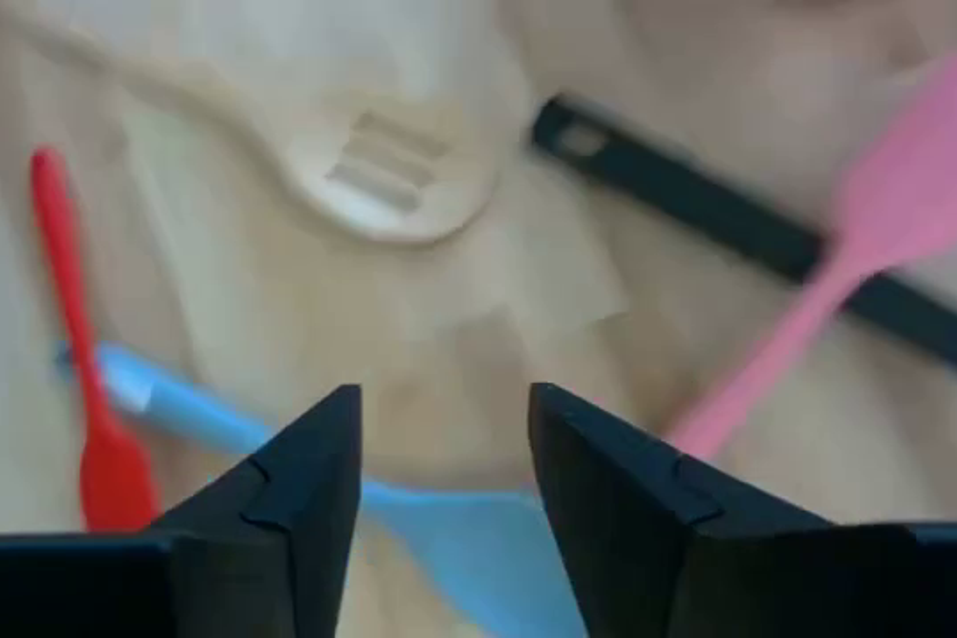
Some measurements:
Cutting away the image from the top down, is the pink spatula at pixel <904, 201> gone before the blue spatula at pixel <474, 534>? yes
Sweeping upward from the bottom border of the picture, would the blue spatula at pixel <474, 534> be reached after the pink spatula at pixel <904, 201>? no
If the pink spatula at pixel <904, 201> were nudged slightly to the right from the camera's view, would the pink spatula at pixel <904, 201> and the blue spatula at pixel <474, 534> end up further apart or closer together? further apart
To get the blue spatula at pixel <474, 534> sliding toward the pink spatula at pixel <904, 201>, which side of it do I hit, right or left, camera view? left
